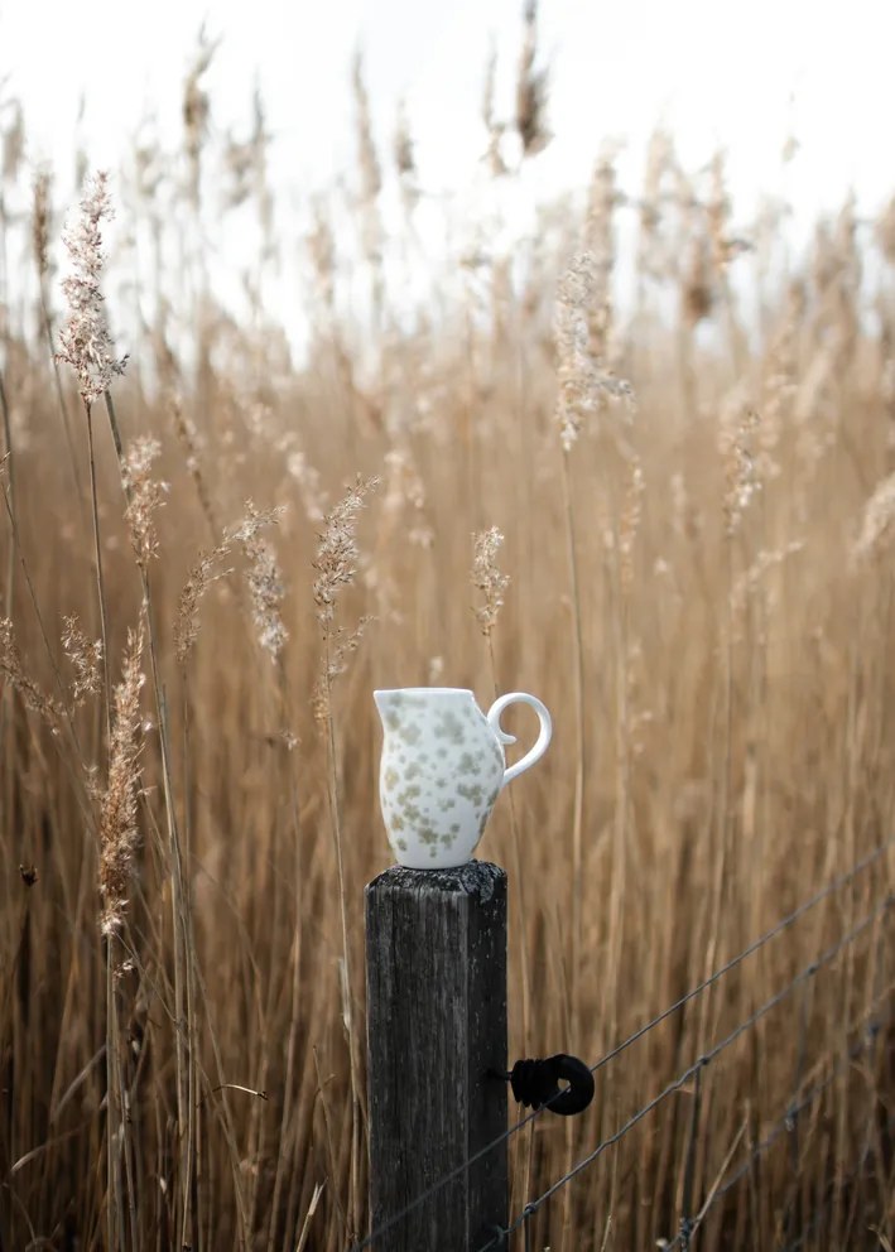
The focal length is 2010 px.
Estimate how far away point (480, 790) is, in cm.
128.1
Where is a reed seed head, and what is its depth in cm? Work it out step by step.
Pixel: (120, 791)
Edges: (110, 933), (140, 627)
Span in the image = √((140 − 110)² + (933 − 627)²) = 307 px
Actual span ≈ 18.7 cm
Distance = focal length × actual span ÷ span in the image = 2010 × 18.7 ÷ 307 = 122.4 cm
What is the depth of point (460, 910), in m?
1.221
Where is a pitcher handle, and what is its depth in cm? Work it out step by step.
Pixel: (513, 738)
Edges: (516, 692), (525, 769)
Span in the image = √((525 − 516)² + (769 − 692)²) = 78 px
Actual span ≈ 5.3 cm
Distance = focal length × actual span ÷ span in the image = 2010 × 5.3 ÷ 78 = 136.6 cm
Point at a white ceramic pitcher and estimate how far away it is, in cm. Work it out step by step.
Pixel: (444, 770)
Edges: (413, 868), (470, 692)
Span in the image = √((470 − 413)² + (868 − 692)²) = 185 px
Actual span ≈ 11.7 cm
Distance = focal length × actual span ÷ span in the image = 2010 × 11.7 ÷ 185 = 127.1 cm
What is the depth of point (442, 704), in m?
1.269
